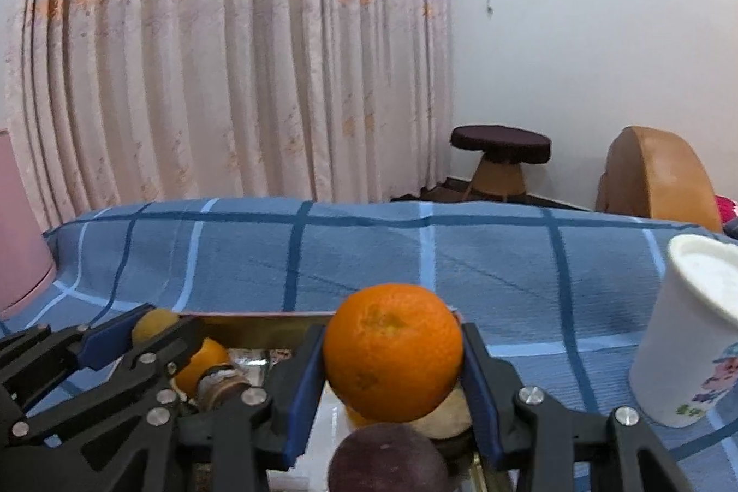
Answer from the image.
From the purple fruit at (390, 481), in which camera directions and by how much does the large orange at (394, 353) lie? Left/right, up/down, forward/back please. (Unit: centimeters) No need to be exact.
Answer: Right by 0 cm; up by 5 cm; back by 1 cm.
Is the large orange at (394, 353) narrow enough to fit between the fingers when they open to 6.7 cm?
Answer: Yep.
